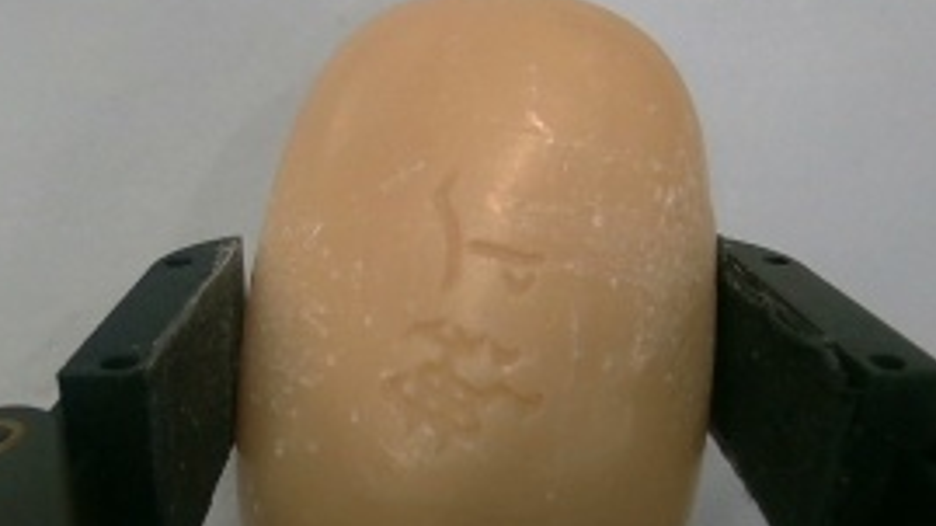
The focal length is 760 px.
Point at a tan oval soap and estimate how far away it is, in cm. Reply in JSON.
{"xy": [478, 343], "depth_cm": 7.6}
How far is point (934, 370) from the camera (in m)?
0.070
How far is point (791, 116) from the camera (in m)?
0.128
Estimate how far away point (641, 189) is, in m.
0.082
